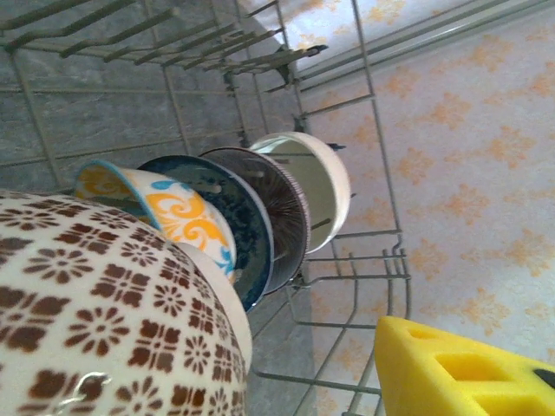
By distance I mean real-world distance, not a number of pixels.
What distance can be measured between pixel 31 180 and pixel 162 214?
132 millimetres

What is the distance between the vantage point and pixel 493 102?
1.540ft

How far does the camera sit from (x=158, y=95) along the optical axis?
31.5 cm

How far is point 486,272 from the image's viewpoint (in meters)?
0.44

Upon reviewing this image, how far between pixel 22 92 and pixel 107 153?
65 mm

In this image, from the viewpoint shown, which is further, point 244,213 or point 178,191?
point 244,213

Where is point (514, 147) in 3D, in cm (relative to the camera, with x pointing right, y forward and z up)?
(31.2, 44.8, 7.7)

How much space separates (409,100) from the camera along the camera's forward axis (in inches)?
21.04

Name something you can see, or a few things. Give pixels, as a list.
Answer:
- brown-patterned bowl [105,321]

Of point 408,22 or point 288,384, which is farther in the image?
point 408,22

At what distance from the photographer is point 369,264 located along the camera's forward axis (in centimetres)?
52.8

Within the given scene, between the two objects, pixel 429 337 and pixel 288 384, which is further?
pixel 288 384

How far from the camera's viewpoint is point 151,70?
31.3 cm

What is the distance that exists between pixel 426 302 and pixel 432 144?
0.23 m

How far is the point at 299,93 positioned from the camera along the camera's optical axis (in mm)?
625

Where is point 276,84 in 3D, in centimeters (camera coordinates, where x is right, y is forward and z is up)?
(-0.7, 51.3, 18.3)

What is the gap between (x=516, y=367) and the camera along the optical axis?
0.07 metres

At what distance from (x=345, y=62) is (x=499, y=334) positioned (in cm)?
46.4
